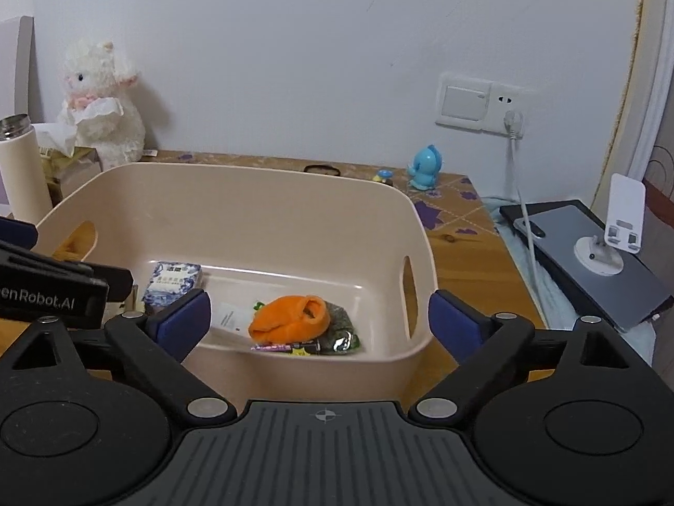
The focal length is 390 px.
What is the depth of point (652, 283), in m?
0.458
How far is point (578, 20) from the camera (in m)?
0.518
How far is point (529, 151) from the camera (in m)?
0.648
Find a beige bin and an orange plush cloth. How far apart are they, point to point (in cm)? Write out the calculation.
Beige bin: pixel (268, 235), depth ~ 37.5 cm
Orange plush cloth: pixel (290, 319), depth ~ 27.6 cm
Gap across the image ~ 6.3 cm
Depth gap = 37.5 - 27.6 = 9.9 cm
Distance = sqrt(gap across the image**2 + depth gap**2) = sqrt(6.3**2 + 9.9**2) = 11.7 cm
